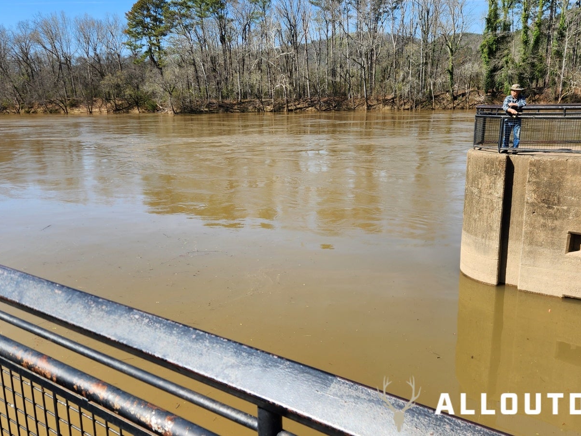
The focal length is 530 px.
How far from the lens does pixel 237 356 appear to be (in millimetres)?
1271

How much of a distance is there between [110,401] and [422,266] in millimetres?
10184

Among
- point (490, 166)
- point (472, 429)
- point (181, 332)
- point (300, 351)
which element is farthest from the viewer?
point (490, 166)

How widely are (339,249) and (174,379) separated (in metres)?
6.30

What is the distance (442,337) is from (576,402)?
2.00m

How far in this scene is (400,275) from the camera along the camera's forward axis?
34.7 feet

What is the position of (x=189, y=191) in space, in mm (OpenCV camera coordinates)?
(-3490, -905, 18402)

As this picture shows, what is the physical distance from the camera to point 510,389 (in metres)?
7.38

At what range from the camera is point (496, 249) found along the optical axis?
9.95 meters

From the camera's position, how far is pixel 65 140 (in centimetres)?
3642

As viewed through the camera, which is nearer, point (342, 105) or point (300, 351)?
point (300, 351)

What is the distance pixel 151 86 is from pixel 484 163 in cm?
6423

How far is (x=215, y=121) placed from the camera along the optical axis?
52.8m

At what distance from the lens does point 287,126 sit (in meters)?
44.4

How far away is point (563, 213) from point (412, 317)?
3.13 m

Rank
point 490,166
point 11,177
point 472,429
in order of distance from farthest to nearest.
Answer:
point 11,177, point 490,166, point 472,429

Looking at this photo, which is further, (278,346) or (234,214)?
(234,214)

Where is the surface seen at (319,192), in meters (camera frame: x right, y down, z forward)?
(0.96, -0.85, 17.82)

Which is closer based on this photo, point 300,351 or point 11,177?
point 300,351

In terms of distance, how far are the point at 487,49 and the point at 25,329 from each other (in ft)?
207

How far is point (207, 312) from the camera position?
29.6ft

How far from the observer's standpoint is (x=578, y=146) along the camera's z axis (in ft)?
36.5

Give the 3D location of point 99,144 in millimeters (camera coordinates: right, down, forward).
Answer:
(-12130, -4666, 33520)
